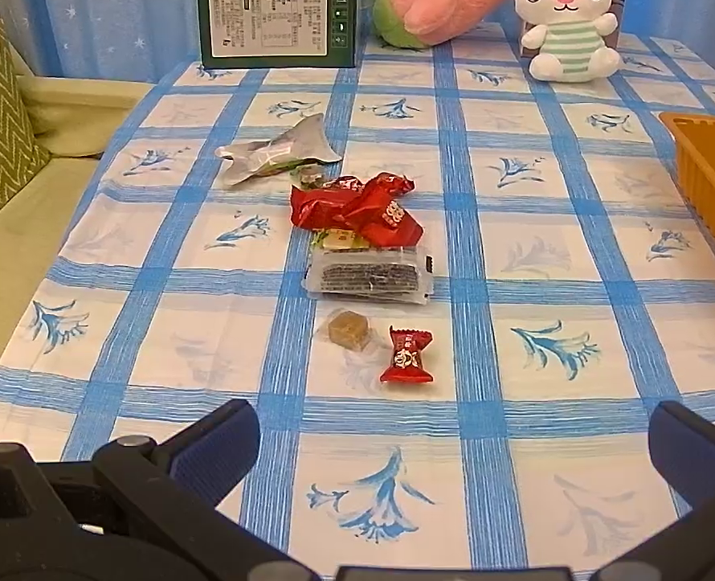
(1) Distance of the small brown cube from the lens (centimeters)? Just the number.
Solution: 37.9
(2) Distance of the point at x=446, y=35 from the lens (centimeters)? Just the number.
Solution: 75.5
(3) Give the pixel coordinates of a silver foil pouch.
Solution: x=279, y=150
(4) Camera distance of the red wrapped candy at x=407, y=357 (centimeters)? Just the number.
Solution: 35.4
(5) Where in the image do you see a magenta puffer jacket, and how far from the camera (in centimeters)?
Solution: No magenta puffer jacket in this image.
